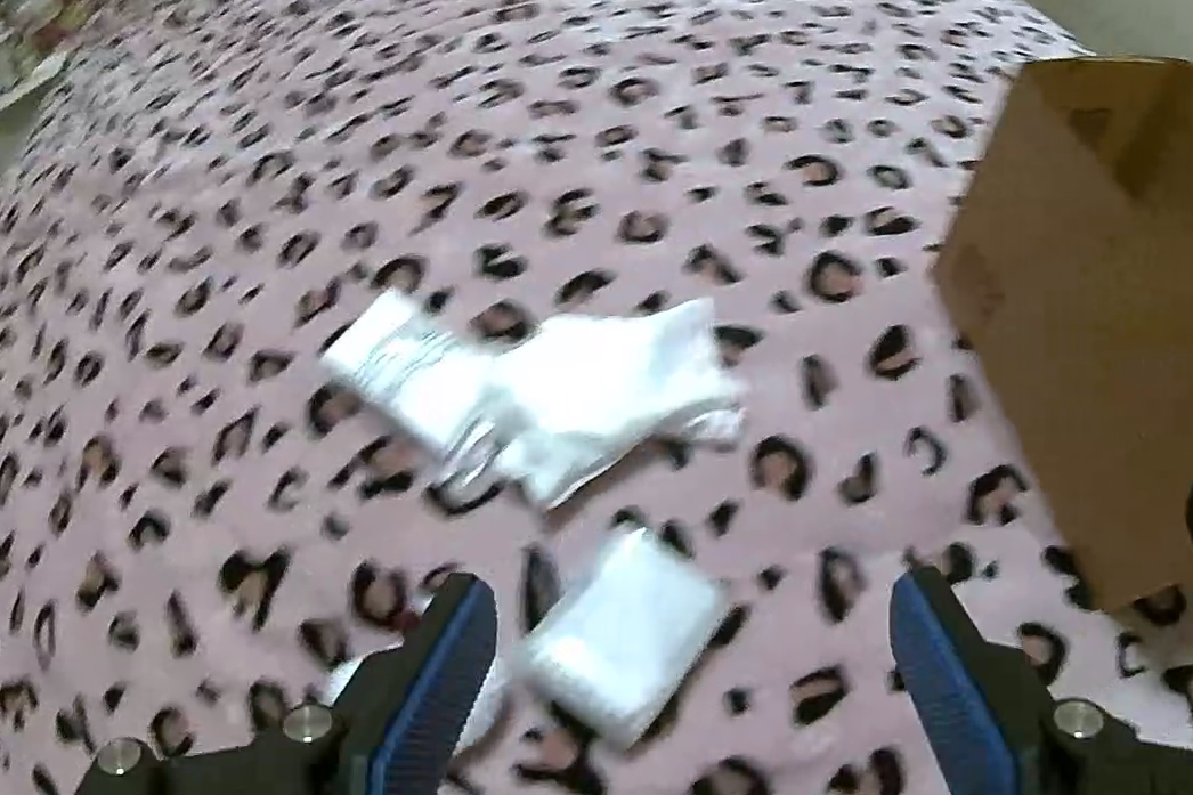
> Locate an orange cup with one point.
not found
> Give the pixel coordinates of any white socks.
(x=543, y=392)
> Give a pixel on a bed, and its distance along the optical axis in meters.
(x=600, y=113), 0.511 m
